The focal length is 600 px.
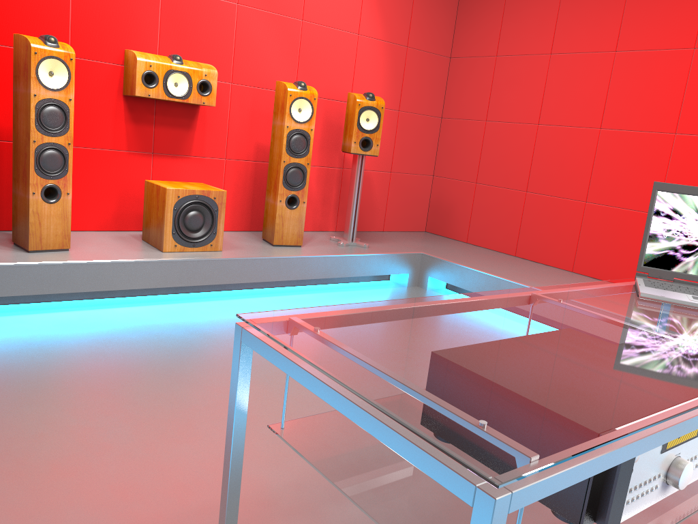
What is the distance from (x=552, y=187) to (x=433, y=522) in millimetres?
3897

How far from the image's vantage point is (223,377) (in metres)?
2.42

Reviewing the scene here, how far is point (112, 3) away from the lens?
11.4 feet

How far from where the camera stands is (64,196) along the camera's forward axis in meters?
3.06

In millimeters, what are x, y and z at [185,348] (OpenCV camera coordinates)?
(-724, 382, 2681)

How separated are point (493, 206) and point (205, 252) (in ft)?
7.91

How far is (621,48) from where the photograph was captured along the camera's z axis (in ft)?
13.0

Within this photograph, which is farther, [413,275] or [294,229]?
[413,275]

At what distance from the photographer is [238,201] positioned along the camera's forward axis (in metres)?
4.25

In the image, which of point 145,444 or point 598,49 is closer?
point 145,444

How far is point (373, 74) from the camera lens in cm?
469

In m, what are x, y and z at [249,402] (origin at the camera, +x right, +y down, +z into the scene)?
(-0.37, 0.52, 2.23)

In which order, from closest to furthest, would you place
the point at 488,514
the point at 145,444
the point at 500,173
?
the point at 488,514
the point at 145,444
the point at 500,173

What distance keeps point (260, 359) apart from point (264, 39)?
2.41 meters

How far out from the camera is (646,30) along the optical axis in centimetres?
382

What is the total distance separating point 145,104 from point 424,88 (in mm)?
2345

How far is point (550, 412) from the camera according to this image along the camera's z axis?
29.8 inches

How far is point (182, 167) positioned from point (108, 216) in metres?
0.56

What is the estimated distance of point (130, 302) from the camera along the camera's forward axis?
10.6 feet

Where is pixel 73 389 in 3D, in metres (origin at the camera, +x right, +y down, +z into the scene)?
(-0.99, 0.46, 2.17)

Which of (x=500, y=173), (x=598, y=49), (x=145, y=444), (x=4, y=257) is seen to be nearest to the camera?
(x=145, y=444)

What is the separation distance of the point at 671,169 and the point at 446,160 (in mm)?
1899

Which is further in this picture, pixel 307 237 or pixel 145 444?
pixel 307 237
